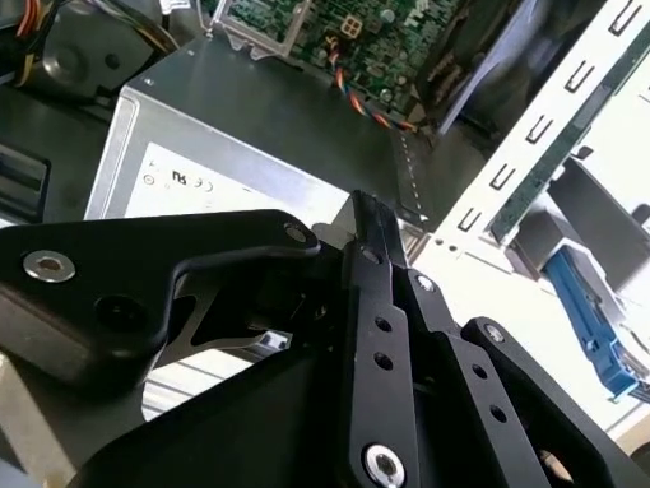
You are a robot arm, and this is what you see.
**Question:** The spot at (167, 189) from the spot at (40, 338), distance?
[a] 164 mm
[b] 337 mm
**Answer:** [a] 164 mm

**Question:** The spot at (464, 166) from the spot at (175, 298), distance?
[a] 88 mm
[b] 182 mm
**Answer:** [b] 182 mm

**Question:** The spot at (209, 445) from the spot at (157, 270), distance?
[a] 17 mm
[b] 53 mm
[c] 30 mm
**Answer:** [c] 30 mm

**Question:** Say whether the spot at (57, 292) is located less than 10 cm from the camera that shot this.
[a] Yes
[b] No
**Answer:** [a] Yes

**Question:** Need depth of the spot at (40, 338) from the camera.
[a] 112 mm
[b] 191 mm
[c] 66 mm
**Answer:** [c] 66 mm

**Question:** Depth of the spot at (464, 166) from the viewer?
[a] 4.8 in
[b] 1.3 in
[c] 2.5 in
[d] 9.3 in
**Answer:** [d] 9.3 in

